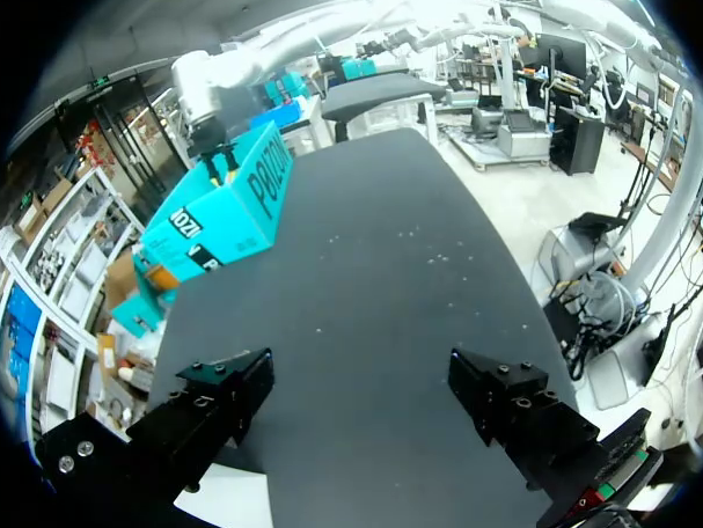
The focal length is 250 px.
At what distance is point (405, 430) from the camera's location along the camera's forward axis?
0.209 meters

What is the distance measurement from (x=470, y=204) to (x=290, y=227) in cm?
35.0

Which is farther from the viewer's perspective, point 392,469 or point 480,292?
point 480,292

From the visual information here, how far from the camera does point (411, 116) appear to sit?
262.6 cm

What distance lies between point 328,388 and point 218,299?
0.286 metres

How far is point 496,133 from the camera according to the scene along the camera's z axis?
1.770m

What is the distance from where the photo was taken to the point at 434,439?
0.634 ft

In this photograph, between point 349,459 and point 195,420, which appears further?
point 349,459

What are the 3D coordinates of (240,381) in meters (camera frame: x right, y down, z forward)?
(-0.041, 0.042, 0.075)

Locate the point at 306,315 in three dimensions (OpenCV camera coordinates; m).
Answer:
(-0.064, 0.073, 0.340)

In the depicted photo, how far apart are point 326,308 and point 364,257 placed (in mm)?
99

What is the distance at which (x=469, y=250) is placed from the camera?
1.079 feet

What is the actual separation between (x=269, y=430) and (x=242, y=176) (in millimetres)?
401

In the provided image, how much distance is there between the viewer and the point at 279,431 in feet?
0.786

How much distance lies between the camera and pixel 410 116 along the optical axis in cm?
262.6

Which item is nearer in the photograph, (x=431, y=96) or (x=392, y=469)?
(x=392, y=469)

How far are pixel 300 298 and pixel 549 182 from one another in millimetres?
2011

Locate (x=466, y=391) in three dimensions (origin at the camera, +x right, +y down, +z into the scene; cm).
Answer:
(4.7, 5.2, 8.2)

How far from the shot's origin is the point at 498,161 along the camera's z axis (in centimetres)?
152.9

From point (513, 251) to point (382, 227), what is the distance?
108.6 centimetres

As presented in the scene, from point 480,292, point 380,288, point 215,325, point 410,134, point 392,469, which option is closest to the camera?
point 392,469

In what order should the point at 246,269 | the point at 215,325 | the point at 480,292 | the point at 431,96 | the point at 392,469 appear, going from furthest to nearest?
the point at 431,96 → the point at 246,269 → the point at 215,325 → the point at 480,292 → the point at 392,469

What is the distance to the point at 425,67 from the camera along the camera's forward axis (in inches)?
135.26
